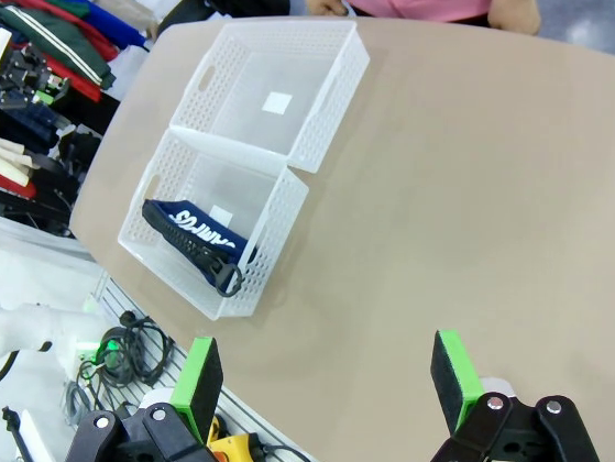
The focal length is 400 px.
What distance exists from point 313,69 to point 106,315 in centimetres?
80.9

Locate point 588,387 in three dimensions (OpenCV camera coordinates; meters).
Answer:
(0.271, 0.153, 0.299)

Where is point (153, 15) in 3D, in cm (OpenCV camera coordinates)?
(-139.4, -192.1, 304.5)

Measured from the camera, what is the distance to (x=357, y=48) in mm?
504

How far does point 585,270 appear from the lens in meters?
0.332

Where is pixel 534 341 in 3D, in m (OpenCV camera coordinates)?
(0.225, 0.111, 0.343)

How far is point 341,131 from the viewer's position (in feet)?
1.769

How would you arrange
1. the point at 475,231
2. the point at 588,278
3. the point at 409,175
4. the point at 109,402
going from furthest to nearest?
the point at 109,402 > the point at 409,175 > the point at 475,231 > the point at 588,278

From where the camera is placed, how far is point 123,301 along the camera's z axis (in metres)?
0.932

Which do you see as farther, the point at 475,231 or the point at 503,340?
the point at 475,231

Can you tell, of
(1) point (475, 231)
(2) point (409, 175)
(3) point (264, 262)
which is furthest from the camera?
(3) point (264, 262)

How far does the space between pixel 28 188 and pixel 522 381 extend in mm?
2269

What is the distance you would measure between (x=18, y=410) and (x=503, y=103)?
5.055ft

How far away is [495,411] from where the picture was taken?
3.43 inches

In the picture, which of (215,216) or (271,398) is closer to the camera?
(271,398)

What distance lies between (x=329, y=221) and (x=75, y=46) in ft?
5.549

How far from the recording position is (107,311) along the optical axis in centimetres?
96.2

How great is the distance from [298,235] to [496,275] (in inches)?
10.14

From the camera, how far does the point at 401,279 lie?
0.439 m

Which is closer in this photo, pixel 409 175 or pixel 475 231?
pixel 475 231

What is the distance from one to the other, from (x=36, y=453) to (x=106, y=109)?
165.6 cm

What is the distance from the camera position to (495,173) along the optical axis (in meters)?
0.410

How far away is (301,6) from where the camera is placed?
2.083m
